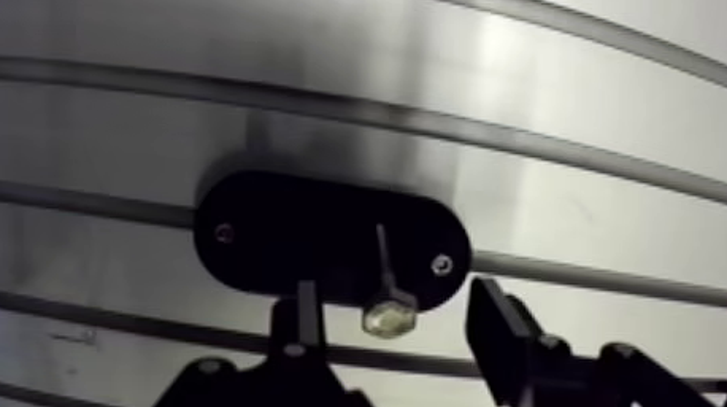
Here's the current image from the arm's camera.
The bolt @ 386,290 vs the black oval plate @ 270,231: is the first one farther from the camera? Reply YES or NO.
NO.
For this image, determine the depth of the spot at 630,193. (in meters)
About 0.238 meters from the camera.
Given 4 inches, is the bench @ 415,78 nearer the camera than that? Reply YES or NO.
NO.
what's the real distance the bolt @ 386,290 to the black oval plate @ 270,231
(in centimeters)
Approximately 5.2 centimeters.
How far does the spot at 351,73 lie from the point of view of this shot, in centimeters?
Its depth is about 21.2 centimeters.
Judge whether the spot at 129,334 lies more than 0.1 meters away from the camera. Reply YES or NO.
YES.
